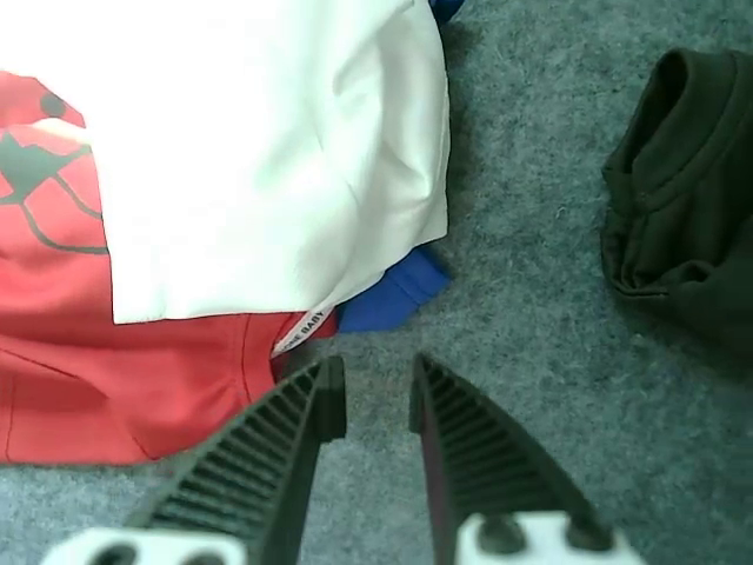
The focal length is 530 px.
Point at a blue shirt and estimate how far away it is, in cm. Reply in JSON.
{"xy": [394, 296], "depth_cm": 23.3}
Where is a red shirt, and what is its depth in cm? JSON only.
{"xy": [119, 377], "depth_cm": 22.4}
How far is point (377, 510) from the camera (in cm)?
24.3
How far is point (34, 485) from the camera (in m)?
0.27
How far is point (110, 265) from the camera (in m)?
0.20
